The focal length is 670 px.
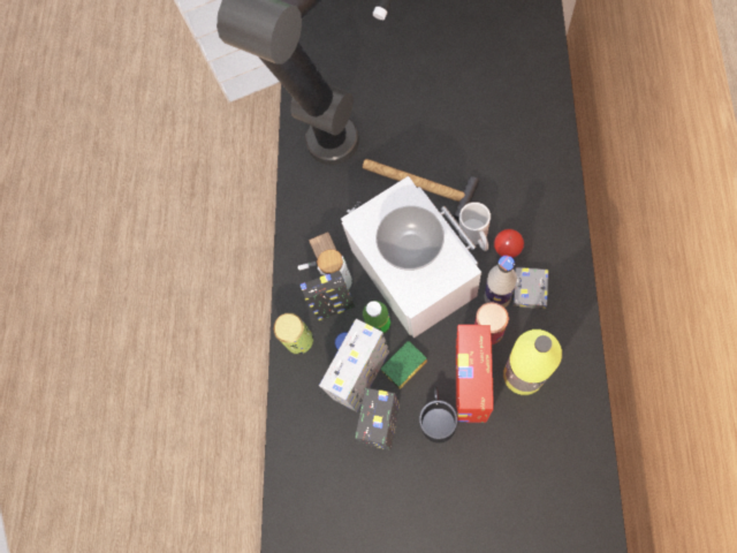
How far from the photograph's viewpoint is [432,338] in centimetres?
153.7

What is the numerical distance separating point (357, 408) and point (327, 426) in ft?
0.265

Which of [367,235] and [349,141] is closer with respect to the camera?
[367,235]

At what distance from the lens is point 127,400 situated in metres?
2.547

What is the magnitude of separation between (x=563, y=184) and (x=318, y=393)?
2.518 ft

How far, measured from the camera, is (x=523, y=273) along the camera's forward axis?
1534mm

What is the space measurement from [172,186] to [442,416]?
1809 mm

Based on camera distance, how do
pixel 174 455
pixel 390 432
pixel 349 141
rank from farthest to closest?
pixel 174 455
pixel 349 141
pixel 390 432

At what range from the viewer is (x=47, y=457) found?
2508mm

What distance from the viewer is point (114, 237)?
2.775 meters

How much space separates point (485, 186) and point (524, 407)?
0.540 meters

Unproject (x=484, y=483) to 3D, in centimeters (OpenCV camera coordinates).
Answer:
(24.5, 43.8, 142.6)

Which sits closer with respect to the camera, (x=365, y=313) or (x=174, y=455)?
(x=365, y=313)

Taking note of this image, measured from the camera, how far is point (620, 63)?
1.621 metres

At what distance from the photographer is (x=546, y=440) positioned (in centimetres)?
144.0

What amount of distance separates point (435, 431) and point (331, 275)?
41.0cm

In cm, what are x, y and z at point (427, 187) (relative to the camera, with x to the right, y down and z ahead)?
(14.4, -21.7, 163.5)

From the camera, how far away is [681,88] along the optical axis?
1238 mm

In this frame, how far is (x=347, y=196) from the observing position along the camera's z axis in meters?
1.675

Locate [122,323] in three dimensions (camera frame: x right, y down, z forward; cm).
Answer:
(-96.9, 18.4, 265.0)

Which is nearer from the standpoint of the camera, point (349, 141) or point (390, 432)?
point (390, 432)

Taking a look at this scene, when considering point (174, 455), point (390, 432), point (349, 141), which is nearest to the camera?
point (390, 432)

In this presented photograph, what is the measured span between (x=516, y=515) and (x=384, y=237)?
64.1 centimetres
